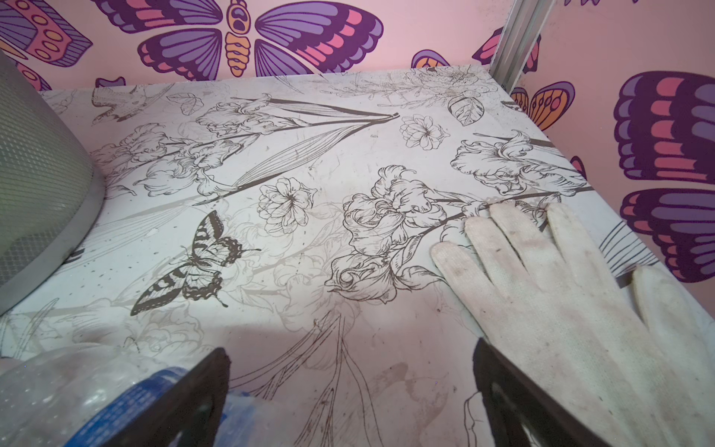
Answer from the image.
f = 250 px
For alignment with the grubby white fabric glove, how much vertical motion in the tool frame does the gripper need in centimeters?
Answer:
Down: 6 centimetres
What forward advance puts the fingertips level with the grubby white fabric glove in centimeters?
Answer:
Approx. 3 centimetres
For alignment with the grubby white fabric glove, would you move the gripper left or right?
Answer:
Right
